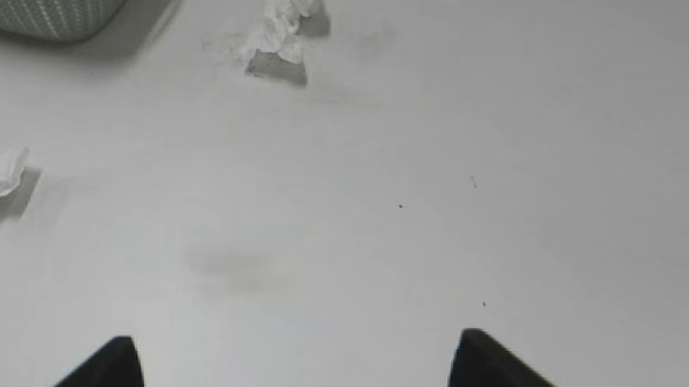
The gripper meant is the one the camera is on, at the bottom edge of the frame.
> Does the basket located at (x=43, y=16) lie left or right of the jaws?
a: left
b: right
a
> Q: Based on the wrist camera image, which vertical direction must the end effector shift to point directly at the basket located at (x=43, y=16)?
a: down
b: up
b
> What depth would a depth sensor at the camera report for the basket located at (x=43, y=16)?
a: 15.6 inches
b: 23.8 inches
a
